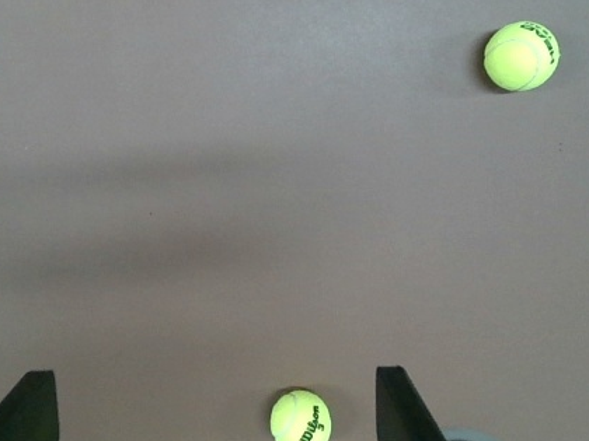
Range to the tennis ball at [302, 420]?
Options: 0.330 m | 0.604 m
0.604 m
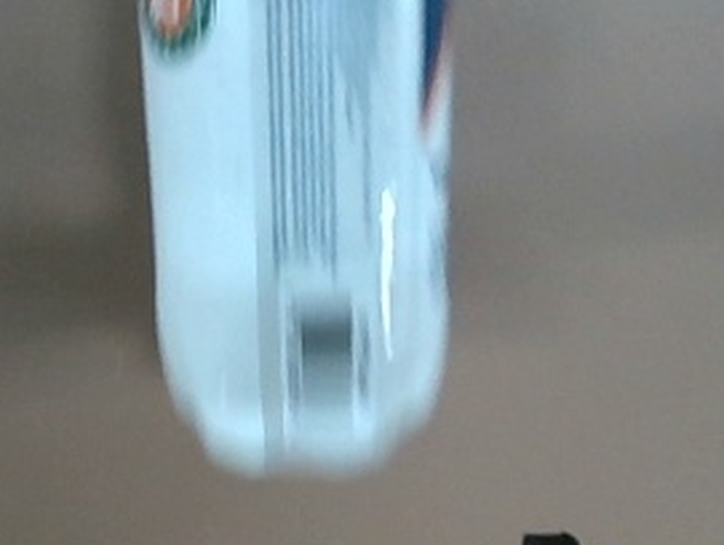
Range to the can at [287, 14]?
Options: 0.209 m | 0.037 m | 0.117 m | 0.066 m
0.209 m
